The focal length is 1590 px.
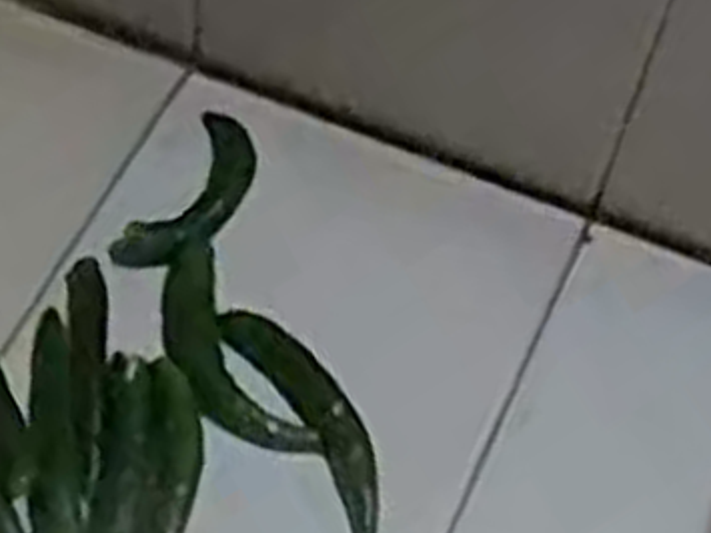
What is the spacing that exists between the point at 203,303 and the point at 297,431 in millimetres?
79

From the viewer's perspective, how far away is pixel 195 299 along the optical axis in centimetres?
69.4

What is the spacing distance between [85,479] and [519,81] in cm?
30.3

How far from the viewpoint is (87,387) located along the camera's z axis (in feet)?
2.128

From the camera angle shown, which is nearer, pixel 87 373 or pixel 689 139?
pixel 87 373

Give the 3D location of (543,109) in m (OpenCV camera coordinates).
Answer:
(0.090, -0.076, 0.793)

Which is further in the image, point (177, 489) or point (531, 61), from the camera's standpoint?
point (531, 61)

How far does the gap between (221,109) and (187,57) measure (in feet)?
0.113

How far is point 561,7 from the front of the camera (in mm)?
767

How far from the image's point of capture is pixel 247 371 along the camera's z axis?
66.6 centimetres

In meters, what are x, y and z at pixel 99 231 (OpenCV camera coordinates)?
(-0.115, -0.016, 0.709)

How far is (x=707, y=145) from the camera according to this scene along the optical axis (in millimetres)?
827

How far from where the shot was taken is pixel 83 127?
0.761m

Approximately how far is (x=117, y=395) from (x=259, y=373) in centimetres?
6.1

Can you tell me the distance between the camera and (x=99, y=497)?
0.616 metres

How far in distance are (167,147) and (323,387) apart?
156 millimetres

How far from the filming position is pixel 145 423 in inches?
24.96

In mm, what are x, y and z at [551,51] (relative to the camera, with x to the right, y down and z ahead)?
(92, -101, 778)

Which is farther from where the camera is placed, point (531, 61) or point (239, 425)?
point (531, 61)

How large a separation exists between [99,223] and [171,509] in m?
0.159

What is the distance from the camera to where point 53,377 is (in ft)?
2.147
